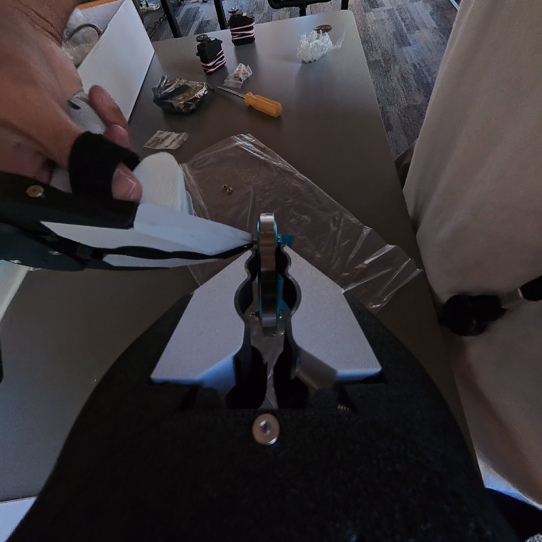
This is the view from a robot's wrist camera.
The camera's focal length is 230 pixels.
farthest of point x=150, y=367 and the disc at pixel x=266, y=234: disc at pixel x=266, y=234
range point x=133, y=96 to the yellow screwdriver at pixel x=258, y=104 (cm): 24.8
camera depth of the yellow screwdriver at pixel x=258, y=104 (cm): 34.6
camera-to-point x=133, y=96 distance (cm): 41.5
